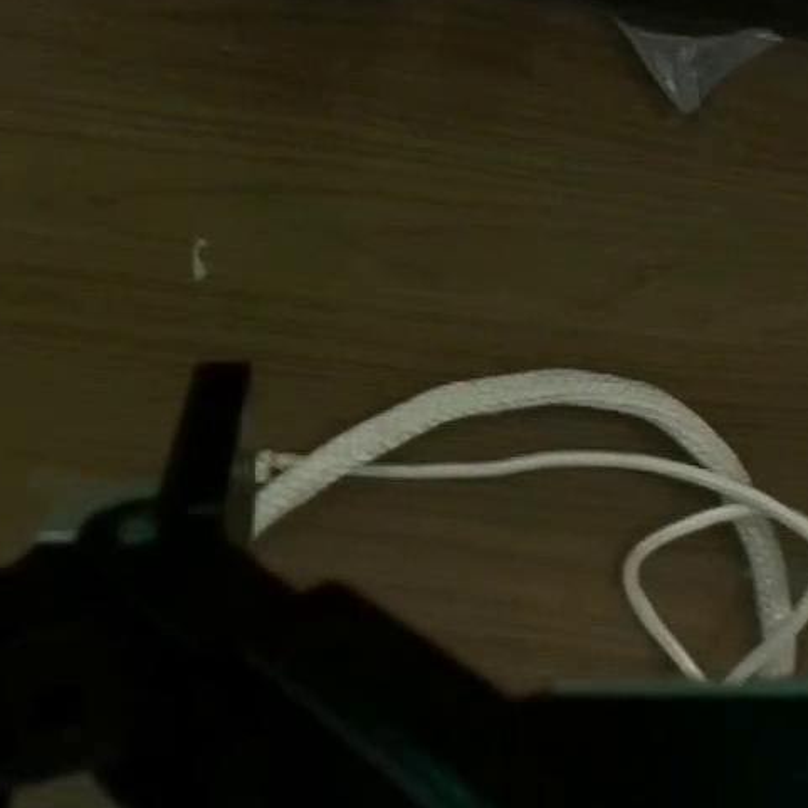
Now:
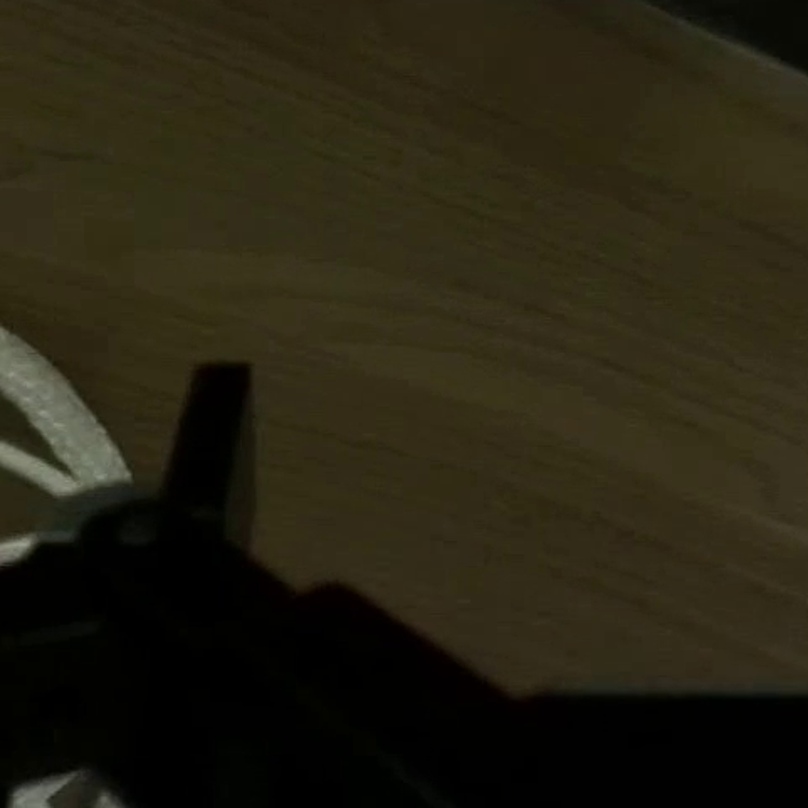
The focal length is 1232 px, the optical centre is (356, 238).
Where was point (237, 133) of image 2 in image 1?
[771, 226]
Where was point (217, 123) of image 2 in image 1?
[757, 223]
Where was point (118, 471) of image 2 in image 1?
[736, 462]
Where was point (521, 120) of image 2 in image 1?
out of view
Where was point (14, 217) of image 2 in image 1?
[643, 312]
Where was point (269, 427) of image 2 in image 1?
out of view
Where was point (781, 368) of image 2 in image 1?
out of view
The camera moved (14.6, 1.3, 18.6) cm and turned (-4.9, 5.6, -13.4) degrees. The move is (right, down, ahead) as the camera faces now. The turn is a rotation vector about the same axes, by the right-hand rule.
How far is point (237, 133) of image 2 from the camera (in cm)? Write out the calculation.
Same point in image 1: (771, 226)
Lens distortion: small
With the camera's turn undone = (771, 226) rotated by (4.9, -5.6, 13.4) degrees = (646, 203)
Parallax in x = 646 - 237 = 409 px
Pixels from centre = 646 - 356 = 290 px
Depth = (focal length * move right - pixels from centre * move ahead) / parallax = (1232 * 14.6 - 290 * 18.6) / 409 = (17987.2 - 5394) / 409 = 12593.2 / 409 = 30.8 cm
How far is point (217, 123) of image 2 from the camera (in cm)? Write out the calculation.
Same point in image 1: (757, 223)
Lens distortion: small
With the camera's turn undone = (757, 223) rotated by (4.9, -5.6, 13.4) degrees = (634, 197)
Parallax in x = 634 - 217 = 417 px
Pixels from centre = 634 - 356 = 278 px
Depth = (focal length * move right - pixels from centre * move ahead) / parallax = (1232 * 14.6 - 278 * 18.6) / 417 = (17987.2 - 5170.8) / 417 = 12816.4 / 417 = 30.7 cm
